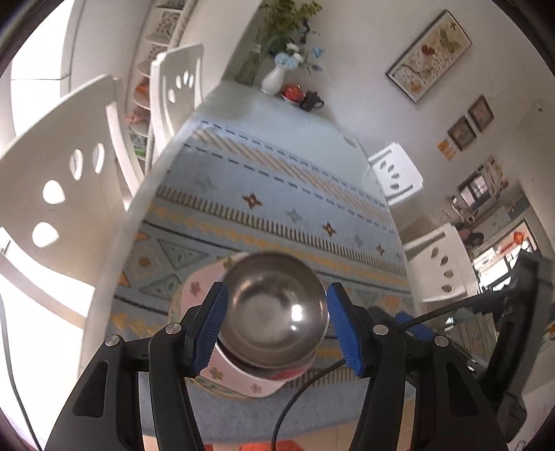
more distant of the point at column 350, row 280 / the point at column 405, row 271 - the point at column 405, row 271
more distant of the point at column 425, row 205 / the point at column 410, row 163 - the point at column 425, row 205
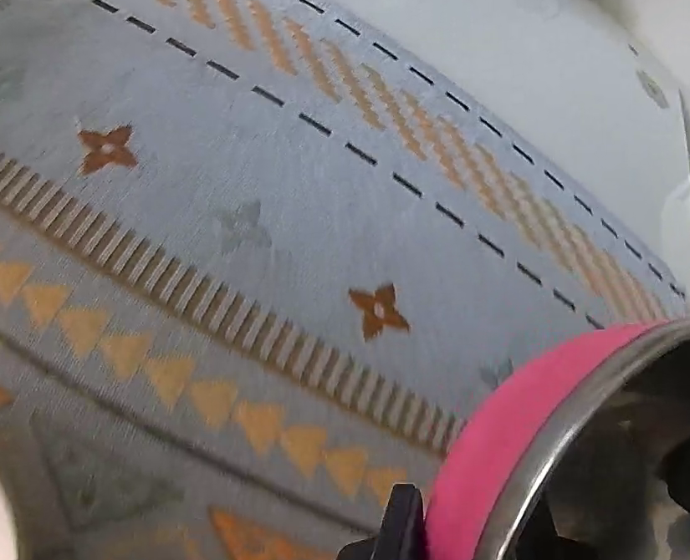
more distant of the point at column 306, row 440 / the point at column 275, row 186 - the point at column 275, row 186
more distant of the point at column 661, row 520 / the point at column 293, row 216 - the point at column 293, row 216
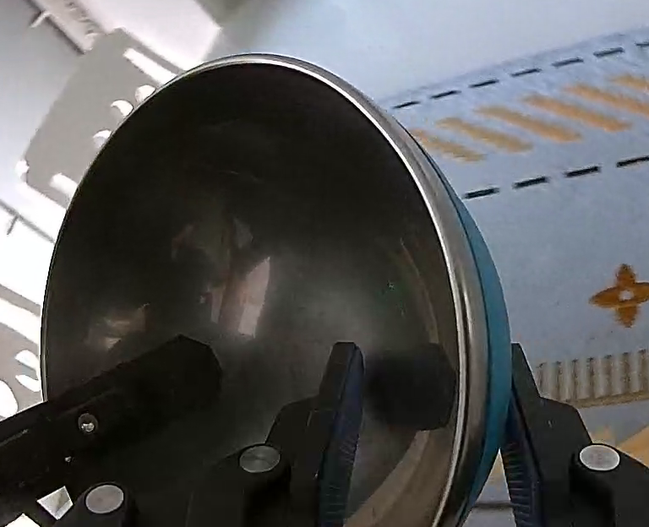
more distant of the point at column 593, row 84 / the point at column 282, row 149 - the point at column 593, row 84
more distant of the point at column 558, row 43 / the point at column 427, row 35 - the point at column 427, row 35
